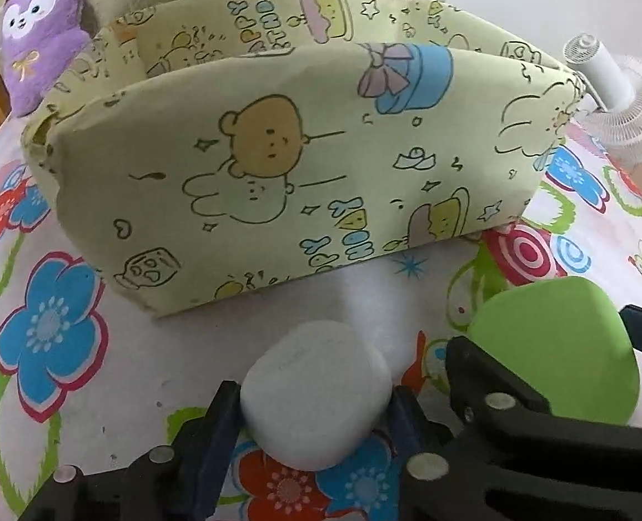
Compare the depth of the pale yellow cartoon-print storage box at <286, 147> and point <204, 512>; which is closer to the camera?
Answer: That's point <204, 512>.
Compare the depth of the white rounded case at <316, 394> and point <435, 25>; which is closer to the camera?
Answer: That's the white rounded case at <316, 394>.
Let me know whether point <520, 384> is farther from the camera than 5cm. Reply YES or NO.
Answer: YES
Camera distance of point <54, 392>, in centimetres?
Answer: Its depth is about 11.1cm.
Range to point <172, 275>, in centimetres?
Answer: 10.9cm.
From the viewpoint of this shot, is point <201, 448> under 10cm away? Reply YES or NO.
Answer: YES
